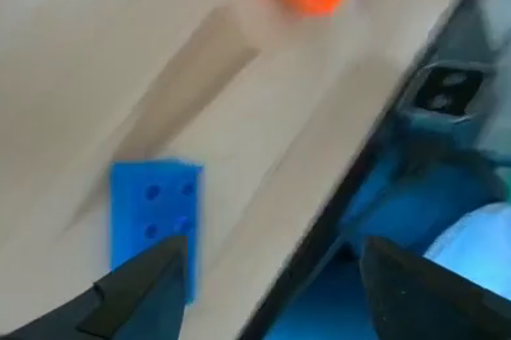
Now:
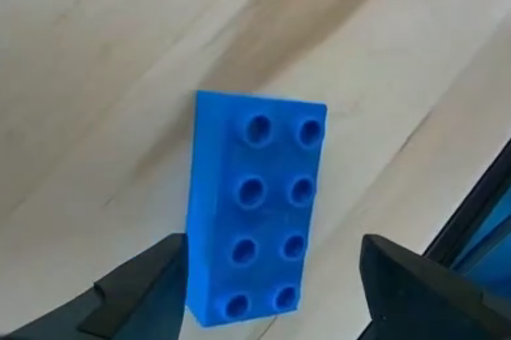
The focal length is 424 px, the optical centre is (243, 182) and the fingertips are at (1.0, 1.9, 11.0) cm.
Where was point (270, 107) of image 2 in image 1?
[161, 174]
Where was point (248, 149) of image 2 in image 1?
[147, 204]
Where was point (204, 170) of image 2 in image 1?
[120, 217]
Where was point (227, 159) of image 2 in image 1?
[135, 210]
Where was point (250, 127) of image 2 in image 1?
[147, 192]
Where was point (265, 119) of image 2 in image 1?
[156, 186]
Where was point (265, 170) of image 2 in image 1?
[160, 217]
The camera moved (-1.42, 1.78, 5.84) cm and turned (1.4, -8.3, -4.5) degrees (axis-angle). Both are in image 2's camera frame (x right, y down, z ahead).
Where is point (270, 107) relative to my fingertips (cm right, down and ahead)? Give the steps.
In image 1: (161, 174)
Lens distortion: small
With the camera's turn undone = (161, 174) rotated by (-1.4, 8.3, 4.5) degrees = (224, 181)
Disparity in y = 181 − 107 = 74 px
Pixels from centre = 181 − 182 = -1 px
Depth = (focal length × move down − pixels from centre × move ahead) ÷ disparity = (424 × 1.78 − (-1) × 5.84) ÷ 74 = (754.72 − (-5.84)) ÷ 74 = 760.56 ÷ 74 = 10.3 cm
Right of the camera = (x − centre x) × depth ÷ focal length = (270 − 243) × 10.3 ÷ 424 = 0.7 cm
Down from the camera = (y − centre y) × depth ÷ focal length = (107 − 182) × 10.3 ÷ 424 = -1.8 cm
Offset = (right, down, depth) − fingertips = (0.7, -1.8, 10.3) − (1.0, 1.9, 11.0) = (-0.3, -3.7, -0.7) cm
If I closed now, would that point be between the fingertips? no
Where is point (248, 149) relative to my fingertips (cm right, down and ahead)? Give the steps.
In image 1: (147, 204)
Lens distortion: small
With the camera's turn undone = (147, 204) rotated by (-1.4, 8.3, 4.5) degrees = (208, 209)
Disparity in y = 209 − 149 = 60 px
Pixels from centre = 209 − 182 = 27 px
Depth = (focal length × move down − pixels from centre × move ahead) ÷ disparity = (424 × 1.78 − 27 × 5.84) ÷ 60 = (754.72 − 157.68) ÷ 60 = 597.04 ÷ 60 = 10.0 cm
Right of the camera = (x − centre x) × depth ÷ focal length = (248 − 243) × 10.0 ÷ 424 = 0.1 cm
Down from the camera = (y − centre y) × depth ÷ focal length = (149 − 182) × 10.0 ÷ 424 = -0.8 cm
Offset = (right, down, depth) − fingertips = (0.1, -0.8, 10.0) − (1.0, 1.9, 11.0) = (-0.9, -2.7, -1.0) cm
If I closed now, would that point be between the fingertips? no
